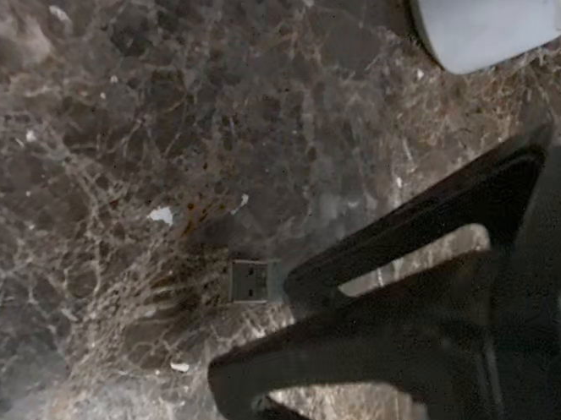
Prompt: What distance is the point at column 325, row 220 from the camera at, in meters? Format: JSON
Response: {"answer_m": 0.207}

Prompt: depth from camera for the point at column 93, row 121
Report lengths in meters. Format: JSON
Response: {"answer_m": 0.146}

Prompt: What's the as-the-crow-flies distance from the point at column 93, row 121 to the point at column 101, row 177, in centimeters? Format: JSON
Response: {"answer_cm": 1.4}

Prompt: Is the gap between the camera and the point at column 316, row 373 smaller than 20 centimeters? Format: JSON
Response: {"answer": true}

